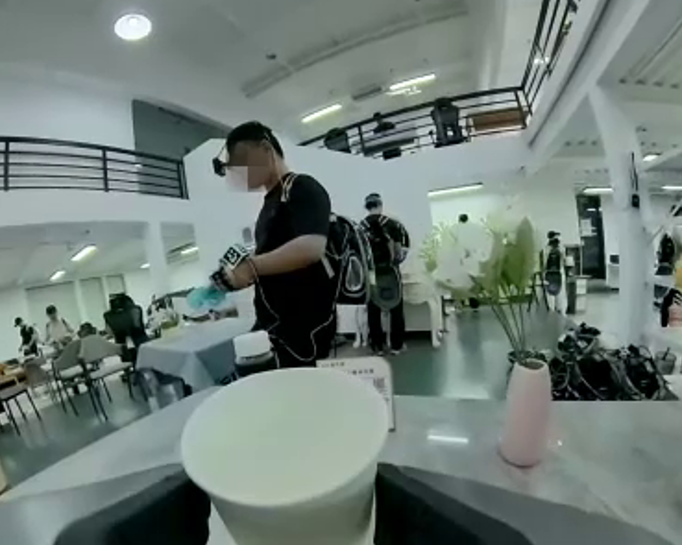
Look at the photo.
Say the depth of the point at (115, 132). about 3.47 m
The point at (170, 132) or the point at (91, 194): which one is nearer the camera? the point at (91, 194)
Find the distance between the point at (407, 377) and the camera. about 2.32 m
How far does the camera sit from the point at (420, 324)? about 3.15 m
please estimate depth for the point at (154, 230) about 3.77 m
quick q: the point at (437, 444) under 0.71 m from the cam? yep
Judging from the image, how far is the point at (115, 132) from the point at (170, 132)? about 1.10 m
